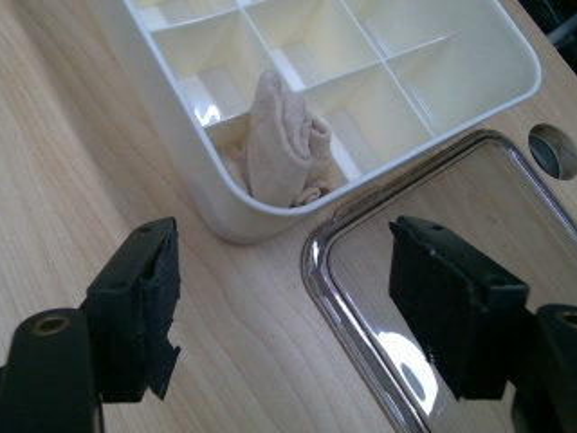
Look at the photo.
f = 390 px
> Where along the depth axis is the spot at (x=199, y=125), counting from the camera? Tell me briefly.
It's 147mm away.
> The spot at (x=408, y=408) further away than the rolled beige cloth at (x=280, y=143)?
Yes.
> Could you estimate how far the spot at (x=231, y=284) is from the camera? Tell me briefly.
About 211mm from the camera.
> The spot at (x=541, y=240) is how far from the camera? Tell me briefly.
It's 293mm away.
> Tell me the distance between the camera and the spot at (x=408, y=359). Tell me briefly.
It's 229mm away.
> Range to the spot at (x=246, y=24)? Tell me briefly.
Its depth is about 209mm.
